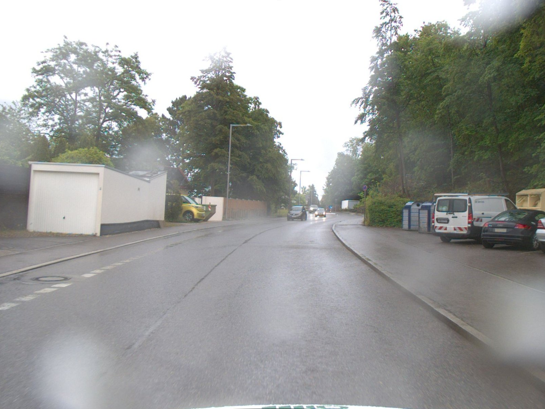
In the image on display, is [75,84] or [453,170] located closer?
[453,170]

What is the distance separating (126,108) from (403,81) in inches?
885

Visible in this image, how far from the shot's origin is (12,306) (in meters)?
7.76

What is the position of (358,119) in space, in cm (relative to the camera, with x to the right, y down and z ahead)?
(706, -660, 4486)

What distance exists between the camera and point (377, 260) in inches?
568

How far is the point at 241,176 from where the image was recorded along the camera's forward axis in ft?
227

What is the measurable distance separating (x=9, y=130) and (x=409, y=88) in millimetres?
33005

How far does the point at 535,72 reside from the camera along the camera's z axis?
2823 cm

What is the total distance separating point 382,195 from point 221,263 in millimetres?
31414

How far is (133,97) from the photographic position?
46.4 meters

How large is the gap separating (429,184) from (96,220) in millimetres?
32375

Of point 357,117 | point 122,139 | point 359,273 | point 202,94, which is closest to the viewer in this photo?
point 359,273

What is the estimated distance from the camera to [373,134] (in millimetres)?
43015

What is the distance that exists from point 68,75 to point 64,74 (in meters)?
0.38

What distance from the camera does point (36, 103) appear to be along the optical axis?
4856 centimetres

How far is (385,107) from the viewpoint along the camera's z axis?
135 ft

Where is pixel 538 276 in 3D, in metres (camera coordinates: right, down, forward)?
(5.47, 1.42, 11.27)

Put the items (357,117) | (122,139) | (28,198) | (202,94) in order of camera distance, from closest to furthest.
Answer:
1. (28,198)
2. (357,117)
3. (122,139)
4. (202,94)

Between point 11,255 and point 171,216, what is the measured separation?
23688 mm

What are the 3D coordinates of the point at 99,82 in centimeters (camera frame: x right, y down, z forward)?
(-1440, -969, 4600)

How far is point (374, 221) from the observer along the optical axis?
39143mm

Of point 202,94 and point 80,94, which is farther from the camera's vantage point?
point 202,94

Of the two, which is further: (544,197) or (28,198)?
(544,197)
